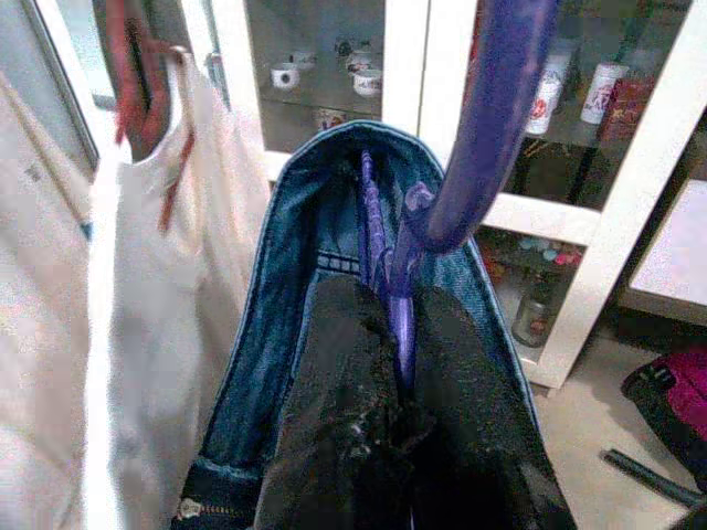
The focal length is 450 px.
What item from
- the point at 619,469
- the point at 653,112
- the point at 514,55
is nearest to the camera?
the point at 514,55

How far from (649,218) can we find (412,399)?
788mm

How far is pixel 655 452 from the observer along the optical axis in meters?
0.859

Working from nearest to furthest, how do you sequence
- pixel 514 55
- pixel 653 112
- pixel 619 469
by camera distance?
1. pixel 514 55
2. pixel 653 112
3. pixel 619 469

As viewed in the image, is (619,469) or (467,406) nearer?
(467,406)

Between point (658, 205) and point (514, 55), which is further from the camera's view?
point (658, 205)

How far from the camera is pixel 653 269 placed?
751mm

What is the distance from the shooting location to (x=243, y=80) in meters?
0.807

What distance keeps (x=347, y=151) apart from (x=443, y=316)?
0.100m

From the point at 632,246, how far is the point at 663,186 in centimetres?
10.9

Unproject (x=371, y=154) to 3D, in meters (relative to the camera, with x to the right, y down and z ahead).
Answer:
(0.006, -0.037, 0.155)

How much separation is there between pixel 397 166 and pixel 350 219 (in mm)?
36

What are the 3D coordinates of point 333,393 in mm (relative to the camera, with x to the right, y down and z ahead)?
(-3, 18, 60)

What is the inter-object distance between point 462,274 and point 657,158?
636 mm

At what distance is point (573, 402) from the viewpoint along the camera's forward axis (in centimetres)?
93.6

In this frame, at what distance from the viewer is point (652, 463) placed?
2.776ft

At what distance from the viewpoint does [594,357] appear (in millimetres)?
1017

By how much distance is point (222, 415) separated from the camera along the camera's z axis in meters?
0.171

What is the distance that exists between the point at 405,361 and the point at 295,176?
0.383 ft

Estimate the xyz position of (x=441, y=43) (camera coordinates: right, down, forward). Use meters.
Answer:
(0.120, -0.302, 0.622)

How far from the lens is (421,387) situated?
6.8cm

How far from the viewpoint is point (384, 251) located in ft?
0.315
